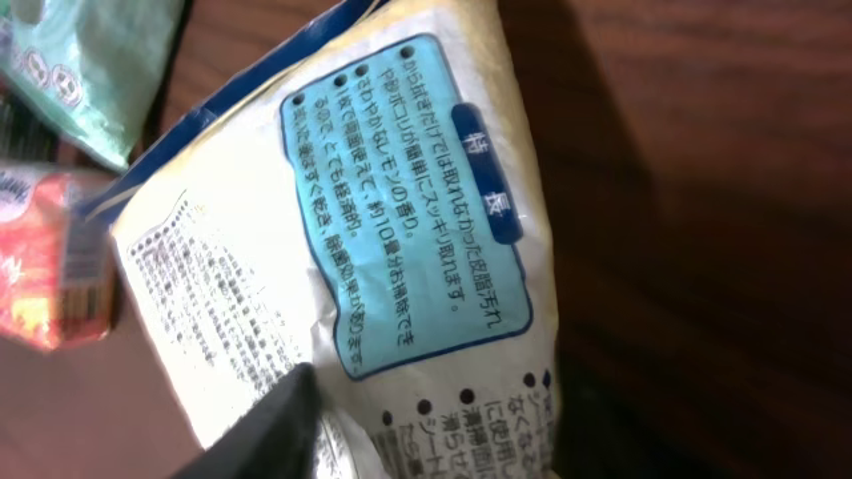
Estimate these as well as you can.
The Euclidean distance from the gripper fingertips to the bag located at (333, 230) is four centimetres.
